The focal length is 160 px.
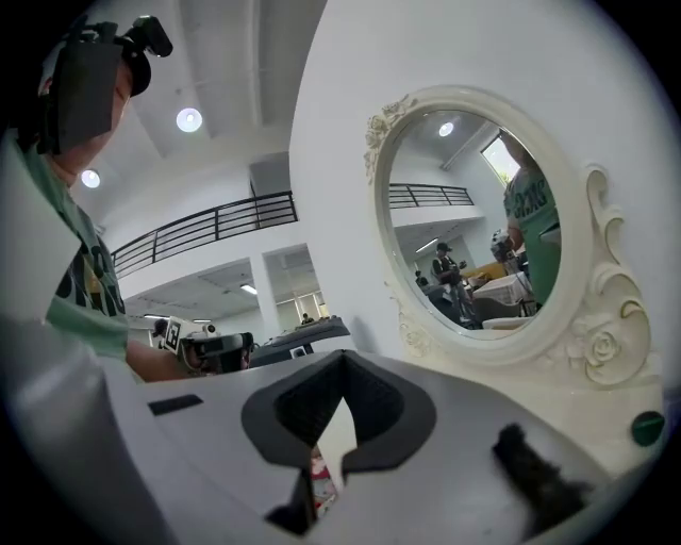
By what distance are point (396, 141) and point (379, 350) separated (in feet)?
3.19

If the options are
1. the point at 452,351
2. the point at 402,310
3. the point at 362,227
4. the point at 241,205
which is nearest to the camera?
the point at 452,351

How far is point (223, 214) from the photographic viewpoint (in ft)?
8.83

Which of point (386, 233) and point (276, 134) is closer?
point (386, 233)

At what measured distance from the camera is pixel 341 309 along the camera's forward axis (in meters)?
1.54

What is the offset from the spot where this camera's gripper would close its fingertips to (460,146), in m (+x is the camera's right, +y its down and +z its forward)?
(0.244, -0.314, 0.129)

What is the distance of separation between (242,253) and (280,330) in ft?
4.66

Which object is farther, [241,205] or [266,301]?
[241,205]

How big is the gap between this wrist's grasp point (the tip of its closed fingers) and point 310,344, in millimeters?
784

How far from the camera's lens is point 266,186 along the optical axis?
389.4 centimetres

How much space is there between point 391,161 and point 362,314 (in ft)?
2.74

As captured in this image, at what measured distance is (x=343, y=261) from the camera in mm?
1069

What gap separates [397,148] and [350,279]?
76.1cm

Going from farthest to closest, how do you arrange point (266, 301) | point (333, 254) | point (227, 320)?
point (227, 320) → point (266, 301) → point (333, 254)

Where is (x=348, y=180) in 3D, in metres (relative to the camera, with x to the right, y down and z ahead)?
(0.019, -0.420, 0.666)

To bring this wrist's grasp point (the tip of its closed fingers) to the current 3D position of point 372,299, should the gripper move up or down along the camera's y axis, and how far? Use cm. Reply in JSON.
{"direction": "down", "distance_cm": 7.5}

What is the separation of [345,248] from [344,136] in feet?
1.93

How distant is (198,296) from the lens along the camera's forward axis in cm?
331.2

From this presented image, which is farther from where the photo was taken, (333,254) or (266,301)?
(266,301)

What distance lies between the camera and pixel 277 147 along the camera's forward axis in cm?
318.2

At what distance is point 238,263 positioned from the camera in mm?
2491

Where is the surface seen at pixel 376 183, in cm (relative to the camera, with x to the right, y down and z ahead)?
(10.5, -29.7, 48.7)

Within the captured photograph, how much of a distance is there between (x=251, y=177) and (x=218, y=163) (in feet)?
2.98

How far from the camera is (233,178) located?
120.00 inches

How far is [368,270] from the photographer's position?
739 millimetres

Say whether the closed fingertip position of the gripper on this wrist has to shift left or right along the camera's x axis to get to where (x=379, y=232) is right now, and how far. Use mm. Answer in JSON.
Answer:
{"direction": "right", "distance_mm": 130}

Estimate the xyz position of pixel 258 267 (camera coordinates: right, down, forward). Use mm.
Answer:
(-1400, -96, 2435)
